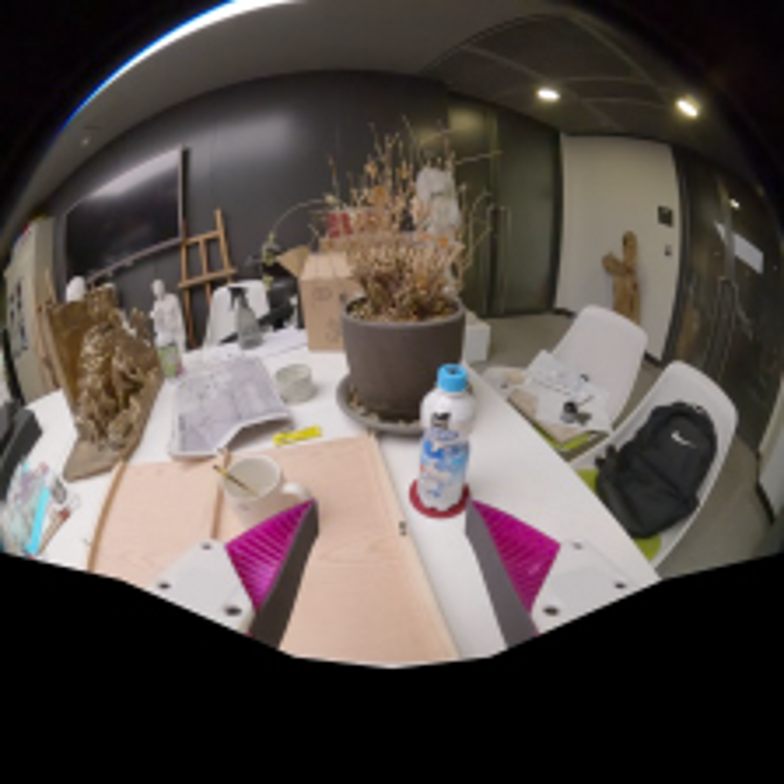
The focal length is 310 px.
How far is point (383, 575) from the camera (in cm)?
31.6
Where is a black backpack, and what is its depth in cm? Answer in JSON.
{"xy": [631, 491], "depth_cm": 63.3}
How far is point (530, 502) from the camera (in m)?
0.40
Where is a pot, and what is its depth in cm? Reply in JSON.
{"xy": [390, 365], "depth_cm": 48.5}
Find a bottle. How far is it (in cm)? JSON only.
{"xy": [446, 411], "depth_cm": 31.7}
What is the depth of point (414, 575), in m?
0.31
